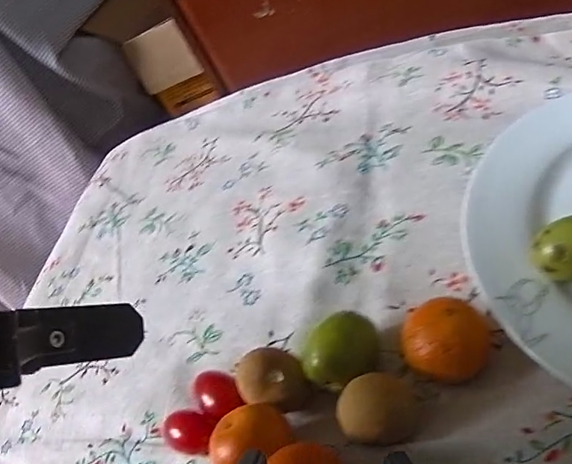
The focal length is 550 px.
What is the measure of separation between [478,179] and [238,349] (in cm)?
14.0

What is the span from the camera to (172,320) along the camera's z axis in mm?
299

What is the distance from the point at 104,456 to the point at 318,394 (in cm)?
11.5

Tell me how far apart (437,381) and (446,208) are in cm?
10.4

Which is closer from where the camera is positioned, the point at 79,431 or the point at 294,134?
the point at 79,431

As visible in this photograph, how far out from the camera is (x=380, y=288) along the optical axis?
0.251 m

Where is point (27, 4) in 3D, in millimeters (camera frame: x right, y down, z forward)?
(-283, -261, 534)

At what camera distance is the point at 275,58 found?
16.48 inches

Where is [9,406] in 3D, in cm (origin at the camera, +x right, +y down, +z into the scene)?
(-17.8, 10.3, 31.0)

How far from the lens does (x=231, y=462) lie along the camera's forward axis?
18.9cm

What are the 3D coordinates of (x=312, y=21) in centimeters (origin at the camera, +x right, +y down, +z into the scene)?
(1.7, -15.6, 39.0)

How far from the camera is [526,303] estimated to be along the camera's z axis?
0.195 metres

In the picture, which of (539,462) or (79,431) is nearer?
(539,462)

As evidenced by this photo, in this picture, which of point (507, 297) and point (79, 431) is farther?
point (79, 431)

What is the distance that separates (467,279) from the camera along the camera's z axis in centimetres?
23.4

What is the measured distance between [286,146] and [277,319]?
0.479ft

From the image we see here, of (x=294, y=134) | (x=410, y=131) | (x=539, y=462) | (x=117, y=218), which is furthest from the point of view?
(x=117, y=218)

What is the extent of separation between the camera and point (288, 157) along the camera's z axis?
36.1 centimetres

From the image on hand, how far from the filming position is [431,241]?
0.258m

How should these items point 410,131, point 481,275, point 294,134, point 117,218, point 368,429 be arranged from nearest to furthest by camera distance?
point 368,429, point 481,275, point 410,131, point 294,134, point 117,218

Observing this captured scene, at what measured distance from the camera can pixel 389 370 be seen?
216 mm

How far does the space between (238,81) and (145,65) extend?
0.197 m

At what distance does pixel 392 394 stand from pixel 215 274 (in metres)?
0.151
